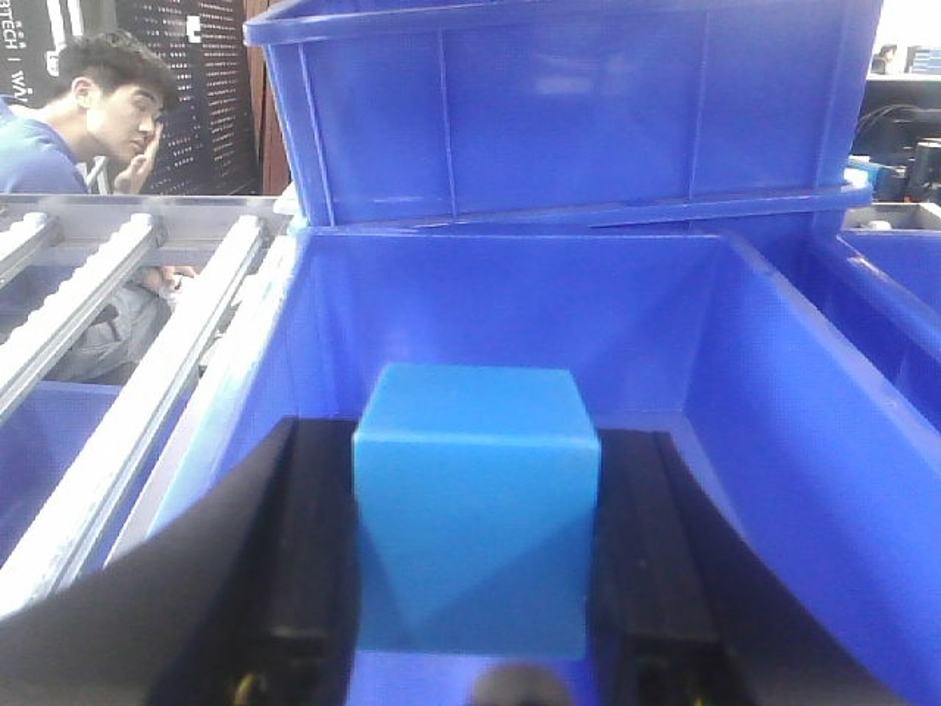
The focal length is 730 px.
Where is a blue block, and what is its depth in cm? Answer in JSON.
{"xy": [475, 459], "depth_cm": 10.3}
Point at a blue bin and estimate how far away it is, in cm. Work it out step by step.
Location: (449, 111)
Opposite edges: (278, 112), (856, 112)
Apparent size = 856 - 278 = 578 px
Physical size: about 44.4 cm
Depth = focal length * physical size / apparent size = 730 * 44.4 / 578 = 56.1 cm
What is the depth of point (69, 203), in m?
1.067
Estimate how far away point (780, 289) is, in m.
0.493
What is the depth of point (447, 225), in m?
0.593
